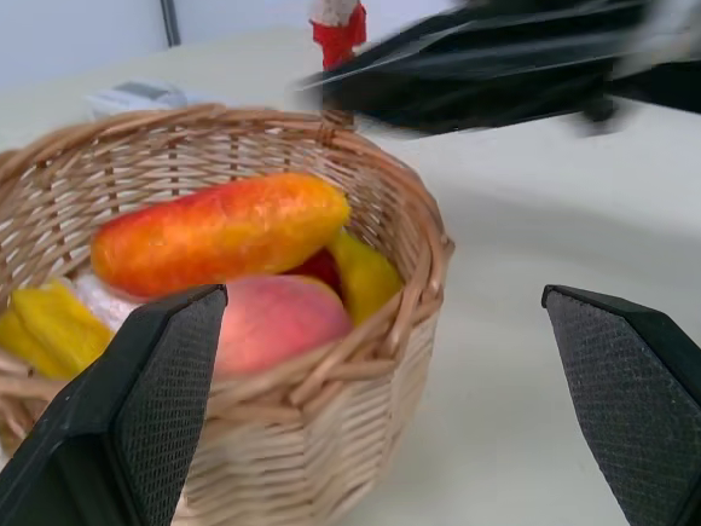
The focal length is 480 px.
In this picture, how far from the camera is the smooth mango at [215, 230]? [inches] Format: JSON
Answer: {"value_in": 7.9}
How far away from the viewer does point [29, 351] sit? [inches] Format: JSON
Answer: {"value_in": 6.9}
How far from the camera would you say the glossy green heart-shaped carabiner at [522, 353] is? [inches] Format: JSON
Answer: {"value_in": null}
How far away does point [126, 3] sit from the point where this was shot? [inches] Format: JSON
Answer: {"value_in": 32.8}
